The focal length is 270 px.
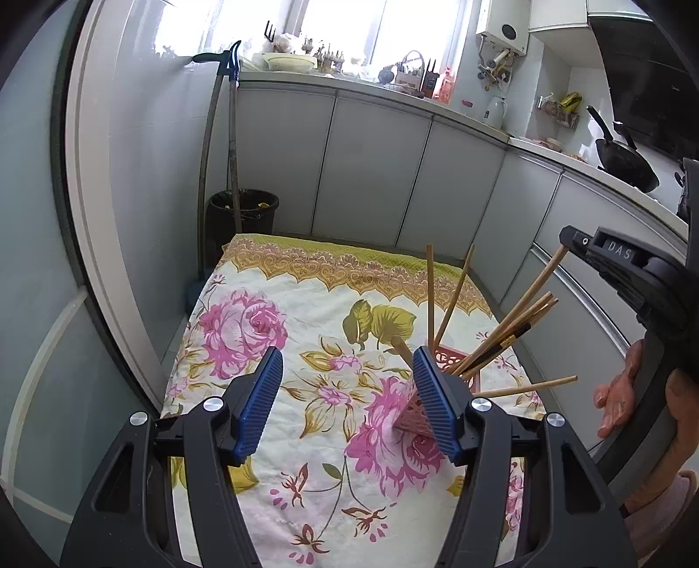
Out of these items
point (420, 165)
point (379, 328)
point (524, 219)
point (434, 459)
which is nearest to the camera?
point (434, 459)

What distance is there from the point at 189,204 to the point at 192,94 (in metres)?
0.34

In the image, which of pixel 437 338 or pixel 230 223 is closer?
pixel 437 338

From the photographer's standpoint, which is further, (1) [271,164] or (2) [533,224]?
(1) [271,164]

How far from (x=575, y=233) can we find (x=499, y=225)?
107.6cm

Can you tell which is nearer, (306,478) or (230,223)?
(306,478)

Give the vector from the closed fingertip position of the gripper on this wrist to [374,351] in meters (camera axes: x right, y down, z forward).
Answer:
(0.039, 0.069, 0.286)

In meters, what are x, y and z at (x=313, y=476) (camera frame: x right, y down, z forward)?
(-0.039, 0.209, 0.239)

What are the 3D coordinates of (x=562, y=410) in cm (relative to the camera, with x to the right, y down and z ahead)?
(69.8, 41.1, 60.6)

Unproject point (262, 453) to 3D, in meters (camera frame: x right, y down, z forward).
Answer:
(-0.098, 0.188, 0.248)

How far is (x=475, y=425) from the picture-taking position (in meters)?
0.07

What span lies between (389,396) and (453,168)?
1058 millimetres

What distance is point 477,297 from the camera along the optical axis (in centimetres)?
61.3

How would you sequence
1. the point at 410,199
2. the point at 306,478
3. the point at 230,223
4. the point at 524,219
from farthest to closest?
the point at 410,199, the point at 524,219, the point at 230,223, the point at 306,478

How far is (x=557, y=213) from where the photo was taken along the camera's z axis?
735mm

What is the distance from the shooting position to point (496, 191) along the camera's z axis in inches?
43.10

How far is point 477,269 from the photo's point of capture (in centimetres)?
124.2

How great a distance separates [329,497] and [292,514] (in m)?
0.04

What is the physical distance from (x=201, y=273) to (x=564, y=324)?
1.21m

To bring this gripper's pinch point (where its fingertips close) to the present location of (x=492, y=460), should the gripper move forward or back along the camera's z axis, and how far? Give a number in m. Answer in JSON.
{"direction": "back", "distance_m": 0.078}

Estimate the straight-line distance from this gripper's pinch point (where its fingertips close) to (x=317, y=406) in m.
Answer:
0.23

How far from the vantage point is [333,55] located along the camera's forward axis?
3.779ft

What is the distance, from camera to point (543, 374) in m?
0.73

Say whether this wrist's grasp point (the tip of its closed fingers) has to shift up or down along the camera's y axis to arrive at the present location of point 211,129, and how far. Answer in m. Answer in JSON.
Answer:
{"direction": "up", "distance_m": 0.427}

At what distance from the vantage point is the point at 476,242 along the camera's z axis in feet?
4.11

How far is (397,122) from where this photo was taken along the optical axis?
0.93 m

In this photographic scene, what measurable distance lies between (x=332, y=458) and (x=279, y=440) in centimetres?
6.5
